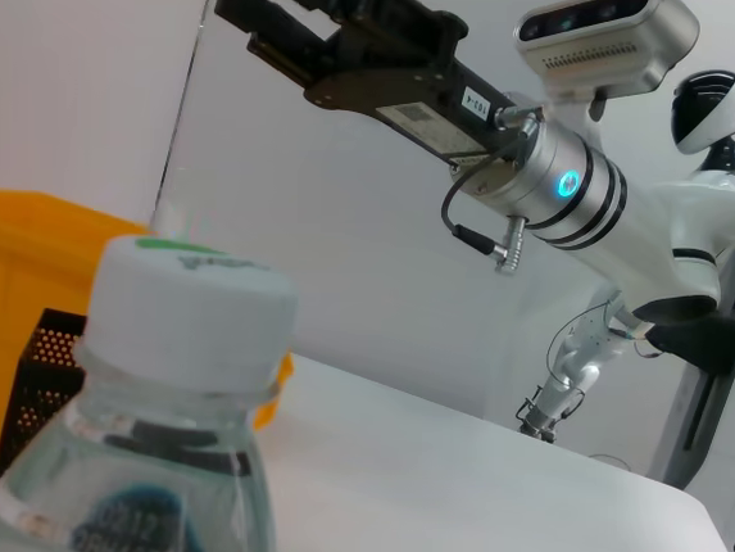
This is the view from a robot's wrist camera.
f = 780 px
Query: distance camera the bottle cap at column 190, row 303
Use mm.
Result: 113
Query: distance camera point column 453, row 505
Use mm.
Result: 522
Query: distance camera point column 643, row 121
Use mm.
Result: 2375
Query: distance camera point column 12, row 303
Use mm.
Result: 407
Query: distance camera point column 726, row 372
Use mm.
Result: 1888
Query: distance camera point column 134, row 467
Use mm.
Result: 117
